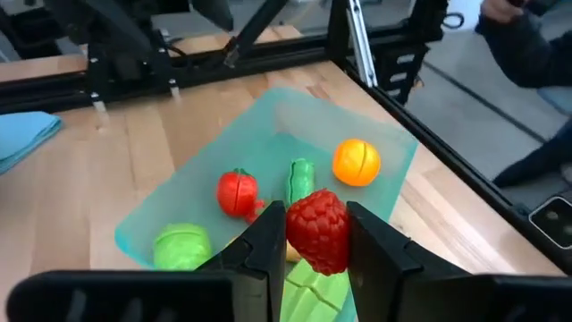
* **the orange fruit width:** 0.05m
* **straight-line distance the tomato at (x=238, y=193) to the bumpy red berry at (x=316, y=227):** 0.20m
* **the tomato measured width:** 0.04m
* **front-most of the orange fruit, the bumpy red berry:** The bumpy red berry
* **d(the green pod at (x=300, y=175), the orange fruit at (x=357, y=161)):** 0.06m
